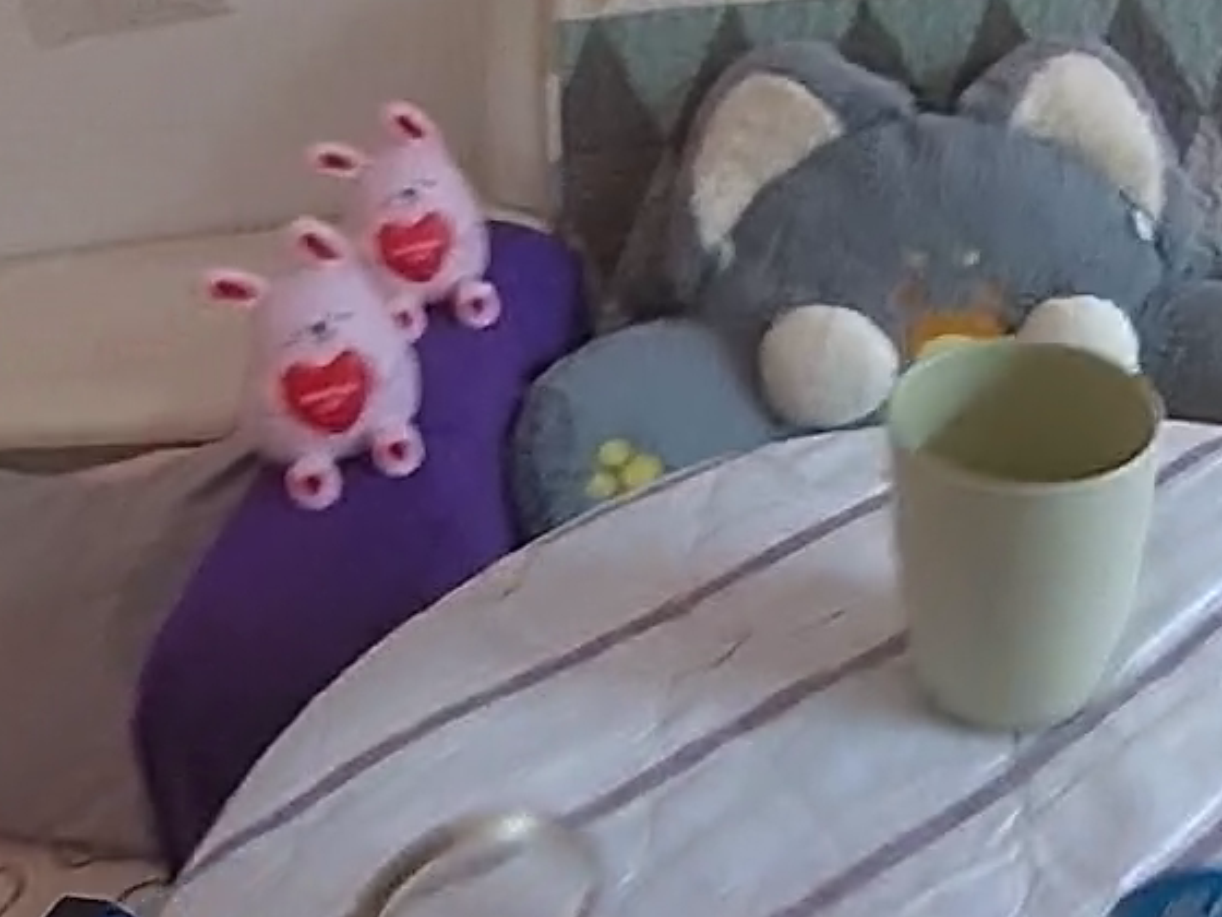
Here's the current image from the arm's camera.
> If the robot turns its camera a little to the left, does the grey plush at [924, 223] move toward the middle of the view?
no
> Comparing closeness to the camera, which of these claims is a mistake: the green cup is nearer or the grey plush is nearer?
the grey plush is nearer
